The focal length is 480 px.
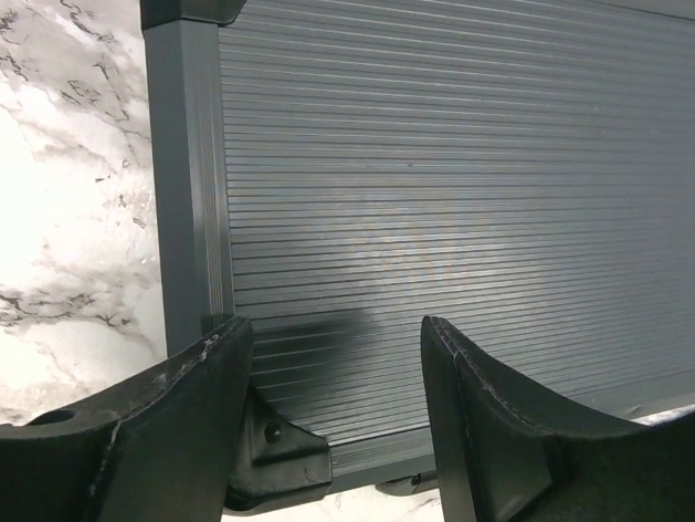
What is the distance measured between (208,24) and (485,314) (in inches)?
5.47

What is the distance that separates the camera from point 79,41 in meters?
0.222

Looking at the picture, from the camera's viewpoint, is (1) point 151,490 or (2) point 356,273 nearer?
(1) point 151,490

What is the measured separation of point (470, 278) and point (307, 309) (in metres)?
0.064

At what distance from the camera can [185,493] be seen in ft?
0.295

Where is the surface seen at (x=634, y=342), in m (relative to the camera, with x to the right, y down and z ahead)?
(0.130, 0.037, 0.210)

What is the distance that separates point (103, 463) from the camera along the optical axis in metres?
0.061

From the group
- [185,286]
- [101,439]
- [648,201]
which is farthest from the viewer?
[648,201]

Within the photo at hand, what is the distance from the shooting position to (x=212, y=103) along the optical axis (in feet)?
0.491

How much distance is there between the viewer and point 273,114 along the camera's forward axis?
6.16 inches

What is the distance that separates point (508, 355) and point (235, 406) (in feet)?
0.366

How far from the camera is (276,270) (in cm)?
15.9

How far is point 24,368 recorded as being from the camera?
21.8cm

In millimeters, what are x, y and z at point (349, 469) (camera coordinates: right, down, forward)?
(1, 73, 166)

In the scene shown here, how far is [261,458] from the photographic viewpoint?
155mm

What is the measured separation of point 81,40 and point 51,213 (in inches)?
3.19

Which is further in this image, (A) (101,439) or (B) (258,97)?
(B) (258,97)

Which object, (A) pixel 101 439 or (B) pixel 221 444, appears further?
(B) pixel 221 444

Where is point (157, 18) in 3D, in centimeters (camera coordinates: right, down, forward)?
(-5.8, -7.4, 14.8)

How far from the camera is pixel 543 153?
7.55 inches

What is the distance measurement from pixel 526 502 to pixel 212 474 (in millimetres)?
73

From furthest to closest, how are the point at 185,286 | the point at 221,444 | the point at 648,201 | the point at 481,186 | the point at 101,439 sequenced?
the point at 648,201, the point at 481,186, the point at 185,286, the point at 221,444, the point at 101,439

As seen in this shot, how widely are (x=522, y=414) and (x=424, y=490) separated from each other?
22.8 centimetres
